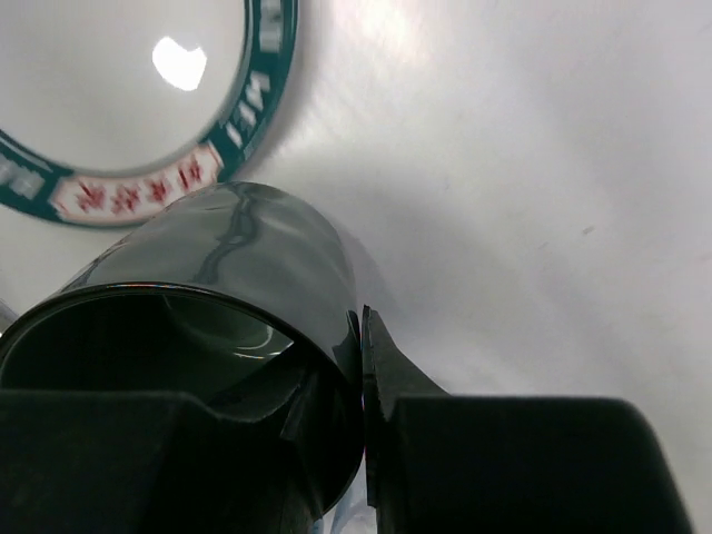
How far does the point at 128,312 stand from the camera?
142 millimetres

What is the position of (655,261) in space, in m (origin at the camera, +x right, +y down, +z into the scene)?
(0.151, -0.002, 0.225)

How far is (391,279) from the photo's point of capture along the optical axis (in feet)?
0.769

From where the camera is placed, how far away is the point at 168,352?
0.507 feet

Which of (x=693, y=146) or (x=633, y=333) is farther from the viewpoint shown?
(x=633, y=333)

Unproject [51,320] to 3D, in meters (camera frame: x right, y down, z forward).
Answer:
(-0.080, 0.014, 0.110)

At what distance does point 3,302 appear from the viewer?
0.249 metres

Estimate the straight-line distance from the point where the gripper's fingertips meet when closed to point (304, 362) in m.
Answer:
0.055

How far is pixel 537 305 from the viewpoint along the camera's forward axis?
23.5 centimetres

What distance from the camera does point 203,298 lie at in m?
0.091

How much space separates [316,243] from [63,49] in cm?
16.3

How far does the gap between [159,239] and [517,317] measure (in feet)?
0.622

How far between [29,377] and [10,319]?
19.5cm

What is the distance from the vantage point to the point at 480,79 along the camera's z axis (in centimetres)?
20.1

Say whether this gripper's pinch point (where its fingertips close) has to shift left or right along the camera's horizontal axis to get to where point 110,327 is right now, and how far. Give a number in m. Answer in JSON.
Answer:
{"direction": "left", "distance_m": 0.073}

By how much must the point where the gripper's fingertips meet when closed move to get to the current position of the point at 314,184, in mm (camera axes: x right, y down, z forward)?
(-20, -59, 70)

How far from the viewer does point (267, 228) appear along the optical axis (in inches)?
4.99

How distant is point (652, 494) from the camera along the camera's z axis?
30mm

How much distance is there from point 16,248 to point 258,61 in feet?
0.569

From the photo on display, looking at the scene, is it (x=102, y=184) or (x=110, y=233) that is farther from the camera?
(x=110, y=233)

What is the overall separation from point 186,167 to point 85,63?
6.5 cm

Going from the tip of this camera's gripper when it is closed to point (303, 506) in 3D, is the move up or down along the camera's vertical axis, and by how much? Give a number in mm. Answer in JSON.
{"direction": "down", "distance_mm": 21}

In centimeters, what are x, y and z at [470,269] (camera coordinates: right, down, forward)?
(5.5, 0.2, 23.1)

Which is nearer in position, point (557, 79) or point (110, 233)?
point (557, 79)

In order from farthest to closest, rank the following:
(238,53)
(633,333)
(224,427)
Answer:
(633,333) > (238,53) > (224,427)

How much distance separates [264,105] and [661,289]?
0.724ft

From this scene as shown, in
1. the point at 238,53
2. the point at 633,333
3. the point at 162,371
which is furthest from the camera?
the point at 633,333
